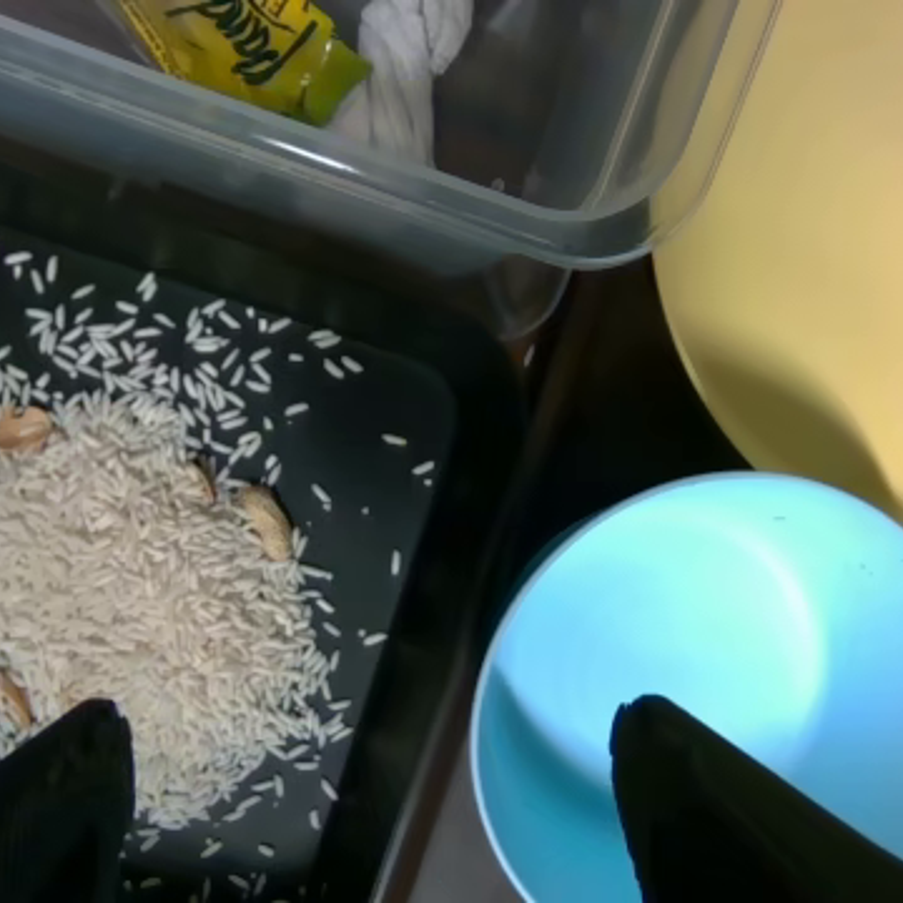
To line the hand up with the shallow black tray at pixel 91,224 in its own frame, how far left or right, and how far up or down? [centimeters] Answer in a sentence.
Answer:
It's 7.1 centimeters to the left and 3.3 centimeters up in the gripper's frame.
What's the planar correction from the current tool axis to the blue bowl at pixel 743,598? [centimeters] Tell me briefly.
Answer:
You'd move 10.7 centimeters to the right and 6.5 centimeters down.
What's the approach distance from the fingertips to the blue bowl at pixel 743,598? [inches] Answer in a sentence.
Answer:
The gripper's remaining advance to be level with the blue bowl at pixel 743,598 is 4.6 inches.
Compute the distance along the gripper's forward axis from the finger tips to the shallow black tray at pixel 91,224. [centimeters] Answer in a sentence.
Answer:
Moving straight along its axis, the tool tip reaches the level of the shallow black tray at pixel 91,224 after 14.5 centimeters.
